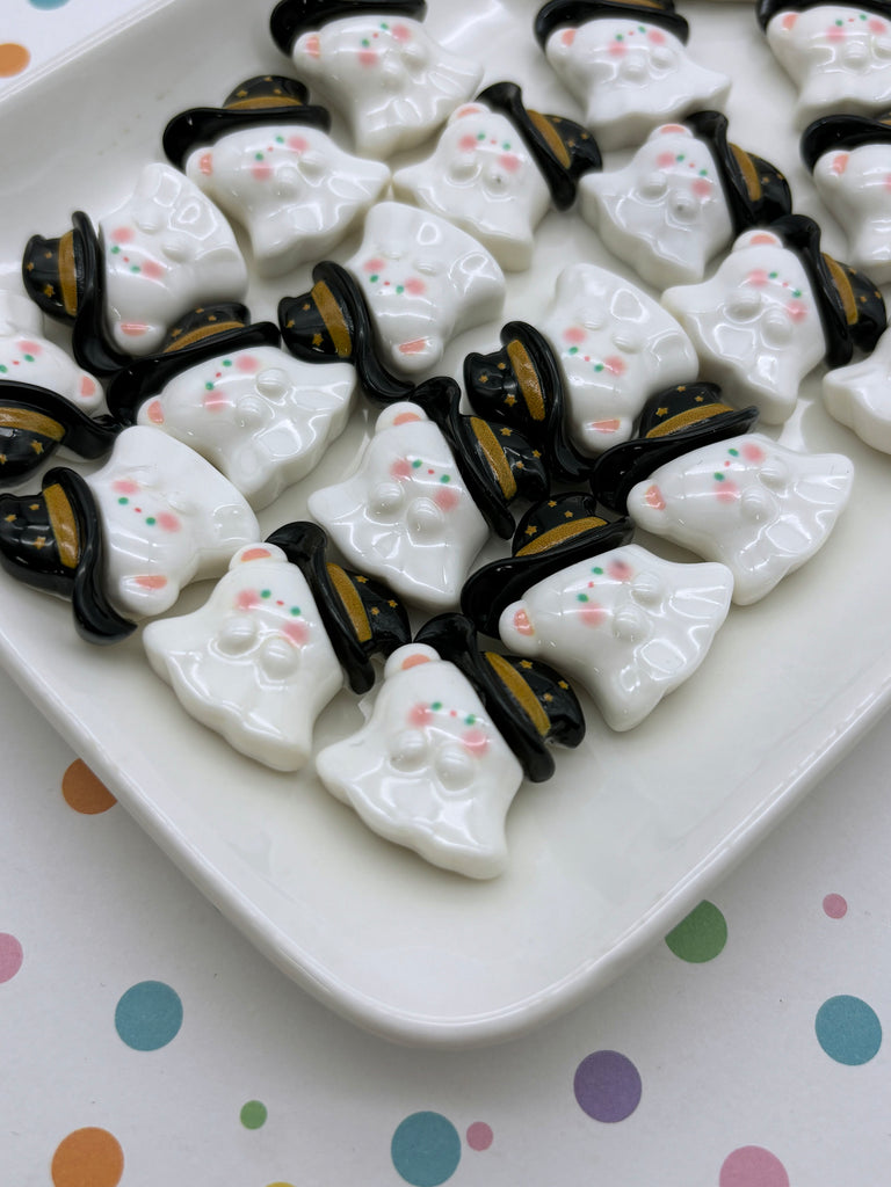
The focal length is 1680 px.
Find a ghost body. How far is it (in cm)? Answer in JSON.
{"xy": [746, 507], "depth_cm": 15.7}
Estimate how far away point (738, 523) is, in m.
0.16
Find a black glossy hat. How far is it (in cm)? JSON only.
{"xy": [541, 553], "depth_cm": 15.2}
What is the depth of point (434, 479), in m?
0.16
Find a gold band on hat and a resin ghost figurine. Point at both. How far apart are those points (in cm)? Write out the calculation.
Gold band on hat: pixel (63, 525), depth ≈ 14.8 cm
Resin ghost figurine: pixel (602, 607), depth ≈ 15.1 cm
Offset across the image ≈ 4.8 cm
Depth offset = 15.1 - 14.8 = 0.3 cm
Distance = √(offset across the image² + depth offset²) = √(4.8² + 0.3²) = 4.8 cm
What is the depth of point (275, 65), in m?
0.19
